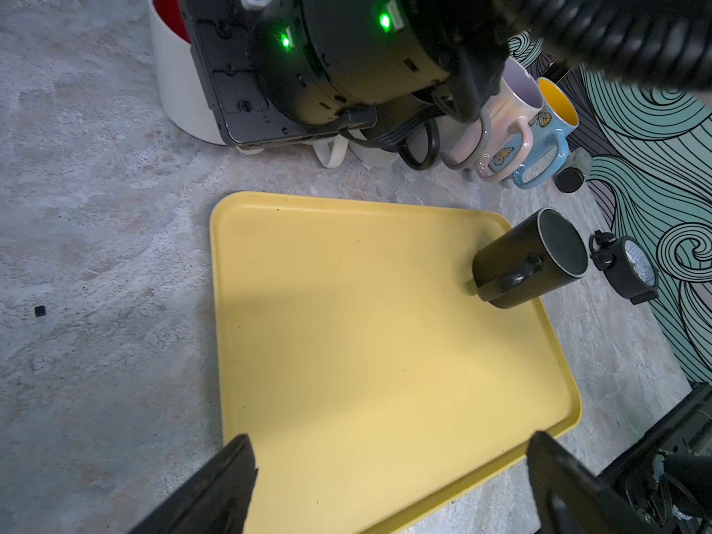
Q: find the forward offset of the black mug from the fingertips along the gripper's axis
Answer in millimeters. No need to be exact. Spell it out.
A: two hundred thirteen millimetres
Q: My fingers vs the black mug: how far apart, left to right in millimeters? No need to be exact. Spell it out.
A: right: one hundred fifty millimetres
